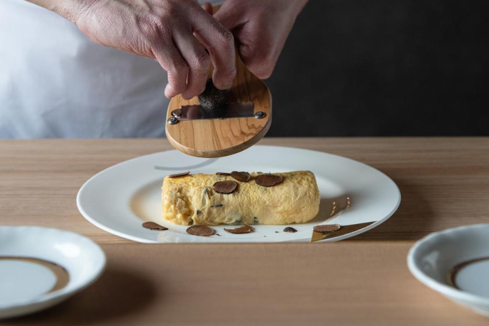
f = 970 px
The wooden truffle slicer: how wide? Answer: ~94 millimeters.
Is the rolled omelette located at (240, 201) bigger than the white dish located at (148, 173), or the other way around? Answer: The white dish.
